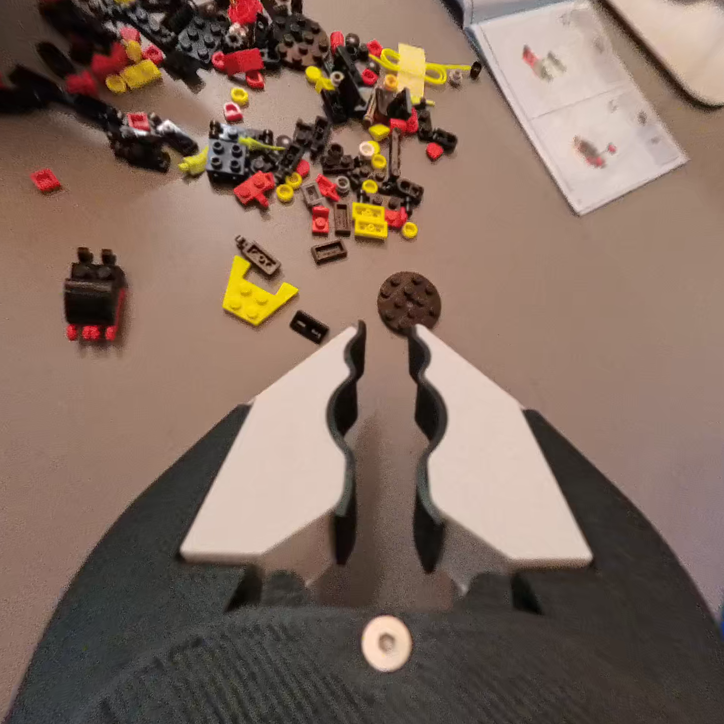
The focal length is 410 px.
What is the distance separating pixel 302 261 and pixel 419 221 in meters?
0.07

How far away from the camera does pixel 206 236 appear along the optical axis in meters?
0.19

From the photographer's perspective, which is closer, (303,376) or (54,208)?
(303,376)

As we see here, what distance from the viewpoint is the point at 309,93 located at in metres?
0.21

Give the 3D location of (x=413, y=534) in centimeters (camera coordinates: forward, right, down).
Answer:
(17.6, 2.3, 7.6)

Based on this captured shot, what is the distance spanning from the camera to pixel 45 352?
0.17 meters

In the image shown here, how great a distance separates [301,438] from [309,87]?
206mm

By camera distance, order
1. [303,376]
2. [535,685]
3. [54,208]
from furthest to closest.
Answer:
[54,208] → [303,376] → [535,685]

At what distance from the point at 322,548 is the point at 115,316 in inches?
5.59

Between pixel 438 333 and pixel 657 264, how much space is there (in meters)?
0.15

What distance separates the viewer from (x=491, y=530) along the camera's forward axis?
66 mm

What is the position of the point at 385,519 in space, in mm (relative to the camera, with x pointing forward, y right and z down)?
(175, 11, 69)

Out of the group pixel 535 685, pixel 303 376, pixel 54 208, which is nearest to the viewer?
pixel 535 685

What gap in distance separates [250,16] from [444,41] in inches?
4.36

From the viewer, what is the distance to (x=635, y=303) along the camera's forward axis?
0.22 m

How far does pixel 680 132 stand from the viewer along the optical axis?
26.1 centimetres

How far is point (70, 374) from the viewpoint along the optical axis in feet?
0.55

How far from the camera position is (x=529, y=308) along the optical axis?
0.21 metres

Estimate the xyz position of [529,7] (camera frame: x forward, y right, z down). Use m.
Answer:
(0.255, 0.109, -0.228)

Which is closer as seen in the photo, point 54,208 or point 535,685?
point 535,685

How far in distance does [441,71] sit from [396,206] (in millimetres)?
94

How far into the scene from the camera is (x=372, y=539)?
0.17 metres
